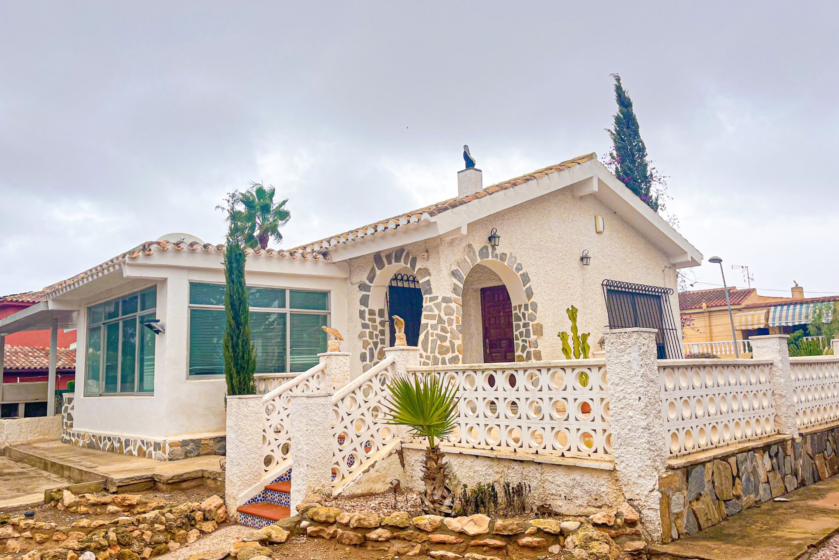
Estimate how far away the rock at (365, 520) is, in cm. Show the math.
Endpoints: (349, 519), (382, 519)
Physical size: about 29.9 cm
Size in pixels = 382 - 349 = 33 px
Focal length: about 600 px
Distance = focal length * physical size / size in pixels = 600 * 29.9 / 33 = 543.6 cm
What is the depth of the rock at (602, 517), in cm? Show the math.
Endpoints: (589, 516), (614, 520)
Physical size: about 20.7 cm
Size in pixels = sqrt((614 - 589)^2 + (520 - 516)^2) = 25 px
Distance = focal length * physical size / size in pixels = 600 * 20.7 / 25 = 496.8 cm
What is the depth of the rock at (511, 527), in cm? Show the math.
Endpoints: (493, 527), (530, 526)
Physical size: about 30.2 cm
Size in pixels = sqrt((530 - 493)^2 + (527 - 526)^2) = 37 px
Distance = focal length * physical size / size in pixels = 600 * 30.2 / 37 = 489.7 cm
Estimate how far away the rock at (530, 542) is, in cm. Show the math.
Endpoints: (517, 541), (547, 544)
Physical size: about 24.5 cm
Size in pixels = sqrt((547 - 517)^2 + (544 - 541)^2) = 30 px
Distance = focal length * physical size / size in pixels = 600 * 24.5 / 30 = 490.0 cm
